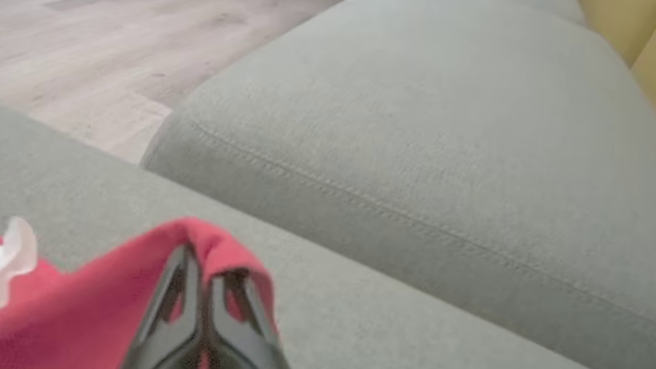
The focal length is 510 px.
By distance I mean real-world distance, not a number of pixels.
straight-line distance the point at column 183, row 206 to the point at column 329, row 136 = 0.21 m
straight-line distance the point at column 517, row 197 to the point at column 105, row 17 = 1.52 m
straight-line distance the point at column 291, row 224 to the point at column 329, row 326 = 0.20 m
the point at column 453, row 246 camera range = 0.43 m
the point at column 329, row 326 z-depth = 0.24 m
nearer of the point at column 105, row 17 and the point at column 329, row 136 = The point at column 329, row 136
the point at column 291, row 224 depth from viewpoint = 0.44 m
